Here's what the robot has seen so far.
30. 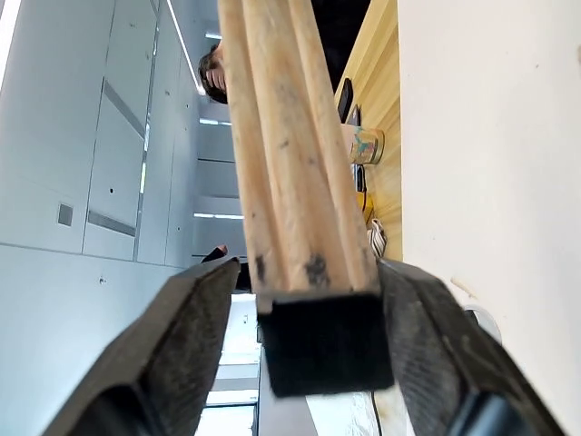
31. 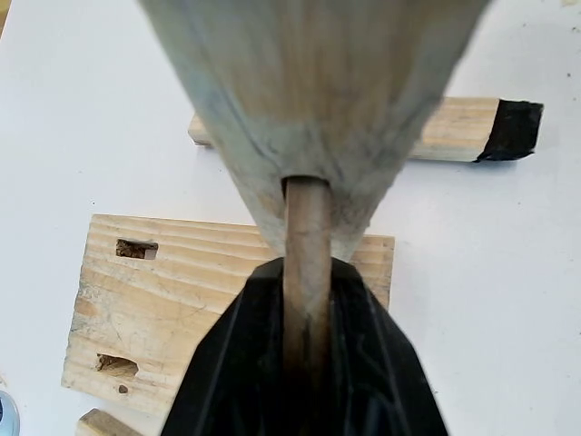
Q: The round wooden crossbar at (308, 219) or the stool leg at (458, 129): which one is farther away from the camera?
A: The stool leg
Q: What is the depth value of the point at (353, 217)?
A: 84 mm
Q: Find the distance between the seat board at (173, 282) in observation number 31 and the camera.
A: 167 mm
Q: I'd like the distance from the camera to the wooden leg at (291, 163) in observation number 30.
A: 92 mm
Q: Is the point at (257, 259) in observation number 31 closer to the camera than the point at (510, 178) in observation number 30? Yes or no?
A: Yes
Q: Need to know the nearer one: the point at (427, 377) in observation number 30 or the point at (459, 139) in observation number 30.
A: The point at (427, 377) in observation number 30
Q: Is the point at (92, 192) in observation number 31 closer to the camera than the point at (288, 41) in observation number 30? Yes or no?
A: No
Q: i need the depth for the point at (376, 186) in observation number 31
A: 71 mm
